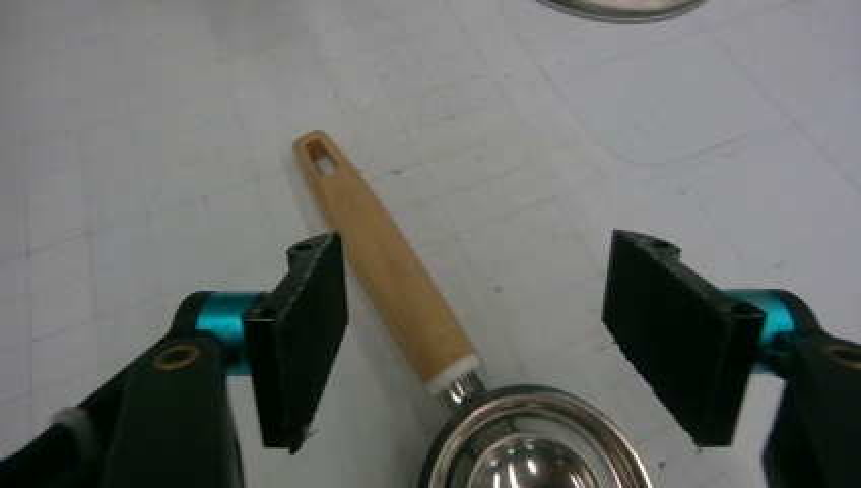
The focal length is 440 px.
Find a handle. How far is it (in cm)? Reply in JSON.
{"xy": [423, 326], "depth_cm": 14.8}
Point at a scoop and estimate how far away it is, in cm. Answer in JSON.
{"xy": [524, 438], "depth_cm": 14.3}
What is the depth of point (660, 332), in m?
0.083
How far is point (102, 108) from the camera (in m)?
0.212
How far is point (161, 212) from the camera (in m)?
0.188
